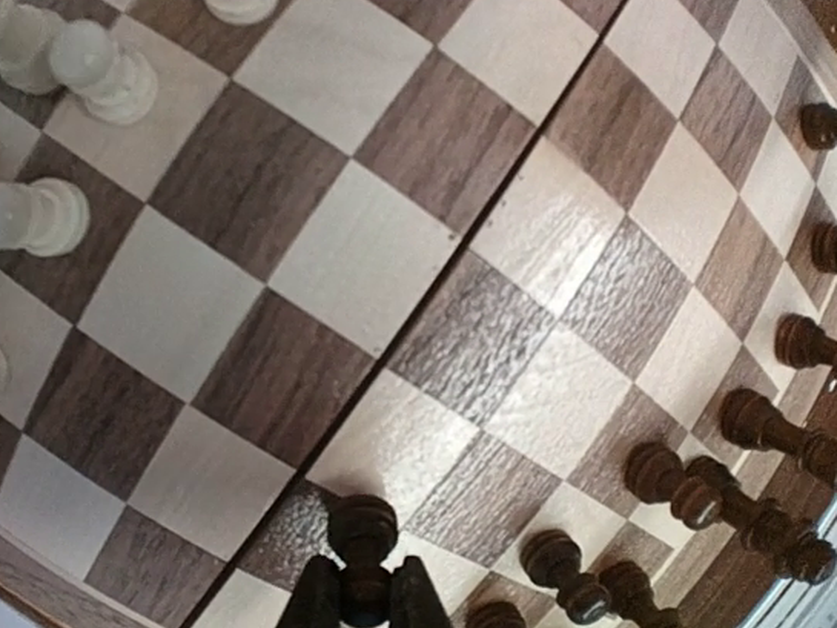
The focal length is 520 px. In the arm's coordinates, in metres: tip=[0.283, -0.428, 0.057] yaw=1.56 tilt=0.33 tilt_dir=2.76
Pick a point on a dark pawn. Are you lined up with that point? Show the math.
Dark pawn: pixel (363, 530)
Where the gripper would land: (364, 578)
Offset right in the picture ≈ 0.000 m
Offset up in the picture ≈ 0.008 m
Picture right, in the arm's axes = (cos(yaw), sin(yaw)) = (cos(1.56), sin(1.56)) = (0.011, 1.000)
Picture up, in the arm's axes = (-sin(yaw), cos(yaw)) = (-1.000, 0.011)
Move = offset right × picture right + offset up × picture up = 0.000 × (0.011, 1.000) + 0.008 × (-1.000, 0.011) = (-0.008, 0.000) m
New position = tip + move = (0.283, -0.428) + (-0.008, 0.000) = (0.275, -0.428) m
Distance to move = √((-0.008)² + 0.000²) = 0.008 m
Lined up (within 0.02 m)? 0.008 < 0.02, so yes
